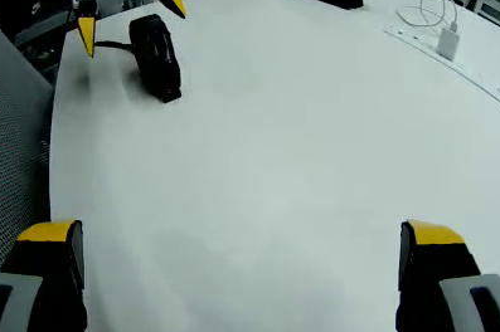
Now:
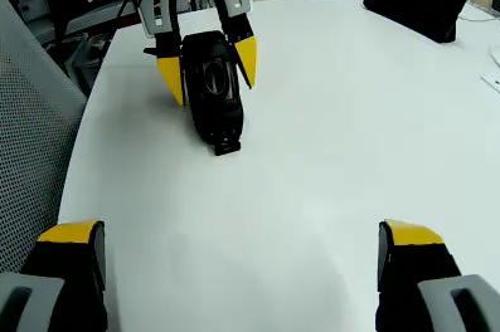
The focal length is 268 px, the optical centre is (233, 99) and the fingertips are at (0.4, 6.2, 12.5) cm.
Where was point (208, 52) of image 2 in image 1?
[151, 30]
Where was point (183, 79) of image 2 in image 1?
[133, 55]
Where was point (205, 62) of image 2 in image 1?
[148, 35]
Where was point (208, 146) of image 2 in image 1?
[157, 105]
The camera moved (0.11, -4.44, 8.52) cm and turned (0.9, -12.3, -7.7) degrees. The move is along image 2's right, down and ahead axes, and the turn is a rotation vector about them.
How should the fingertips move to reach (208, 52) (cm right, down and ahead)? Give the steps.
Match in image 1: (151, 30)
Lens distortion: too large to triangulate
Depth by eye ≈ 21.7 cm
Right of the camera = (x − centre x) × depth ÷ focal length = (208 − 233) × 21.7 ÷ 268 = -2.0 cm
Down from the camera = (y − centre y) × depth ÷ focal length = (52 − 99) × 21.7 ÷ 268 = -3.8 cm
Offset = (right, down, depth) − fingertips = (-2.0, -3.8, 21.7) − (0.4, 6.2, 12.5) = (-2.4, -10.0, 9.2) cm
Between the fingers? no
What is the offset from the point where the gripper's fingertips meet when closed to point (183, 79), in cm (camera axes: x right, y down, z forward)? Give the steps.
Match in image 1: (133, 55)
Lens distortion: too large to triangulate
Depth by eye ≈ 23.9 cm
Right of the camera = (x − centre x) × depth ÷ focal length = (183 − 233) × 23.9 ÷ 268 = -4.5 cm
Down from the camera = (y − centre y) × depth ÷ focal length = (79 − 99) × 23.9 ÷ 268 = -1.8 cm
Offset = (right, down, depth) − fingertips = (-4.5, -1.8, 23.9) − (0.4, 6.2, 12.5) = (-4.9, -8.0, 11.4) cm
Between the fingers? no
